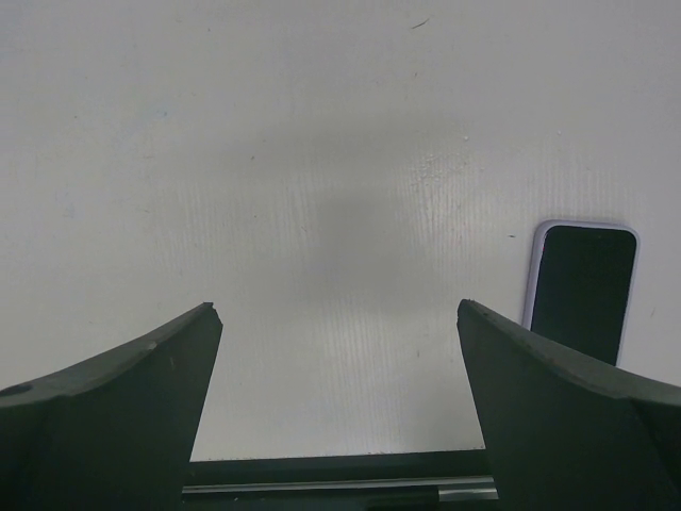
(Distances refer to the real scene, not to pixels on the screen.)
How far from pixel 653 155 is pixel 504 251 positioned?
0.420 ft

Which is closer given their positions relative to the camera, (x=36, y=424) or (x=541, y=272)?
(x=36, y=424)

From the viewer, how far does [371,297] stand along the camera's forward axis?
33.6 cm

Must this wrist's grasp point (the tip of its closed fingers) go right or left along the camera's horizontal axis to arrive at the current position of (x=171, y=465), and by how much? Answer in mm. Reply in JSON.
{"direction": "left", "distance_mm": 43}

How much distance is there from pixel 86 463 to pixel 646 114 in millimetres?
382

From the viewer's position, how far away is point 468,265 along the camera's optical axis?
32.7 centimetres

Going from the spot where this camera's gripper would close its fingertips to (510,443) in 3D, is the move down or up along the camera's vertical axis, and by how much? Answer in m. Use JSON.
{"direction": "down", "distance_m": 0.029}

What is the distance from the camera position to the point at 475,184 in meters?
0.318

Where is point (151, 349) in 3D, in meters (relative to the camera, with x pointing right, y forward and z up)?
(-0.045, 0.099, -0.021)

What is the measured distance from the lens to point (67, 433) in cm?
6.7

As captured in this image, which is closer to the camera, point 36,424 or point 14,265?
point 36,424

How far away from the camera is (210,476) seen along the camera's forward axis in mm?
369

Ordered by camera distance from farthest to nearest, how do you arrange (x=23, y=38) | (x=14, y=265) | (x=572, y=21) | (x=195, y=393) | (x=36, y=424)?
1. (x=14, y=265)
2. (x=23, y=38)
3. (x=572, y=21)
4. (x=195, y=393)
5. (x=36, y=424)

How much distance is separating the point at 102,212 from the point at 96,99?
89 millimetres

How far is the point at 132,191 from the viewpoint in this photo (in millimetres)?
335

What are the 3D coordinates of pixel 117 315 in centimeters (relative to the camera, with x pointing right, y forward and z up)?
(-19.1, 35.1, -4.6)

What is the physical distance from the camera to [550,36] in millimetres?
299

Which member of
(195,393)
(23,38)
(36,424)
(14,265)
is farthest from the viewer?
(14,265)

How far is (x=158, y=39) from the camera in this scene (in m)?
0.316

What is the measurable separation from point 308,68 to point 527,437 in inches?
11.61

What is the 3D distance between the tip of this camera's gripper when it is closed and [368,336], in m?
0.198

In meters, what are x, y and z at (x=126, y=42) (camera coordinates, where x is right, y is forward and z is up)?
(-0.167, 0.318, 0.169)

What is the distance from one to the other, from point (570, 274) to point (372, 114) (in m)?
0.194

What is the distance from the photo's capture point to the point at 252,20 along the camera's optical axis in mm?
310

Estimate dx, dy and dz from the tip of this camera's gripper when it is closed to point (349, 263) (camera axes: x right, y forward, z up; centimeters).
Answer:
(0.8, 18.4, 1.6)

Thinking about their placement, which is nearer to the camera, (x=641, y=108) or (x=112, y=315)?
(x=641, y=108)

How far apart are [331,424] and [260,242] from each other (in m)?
0.166
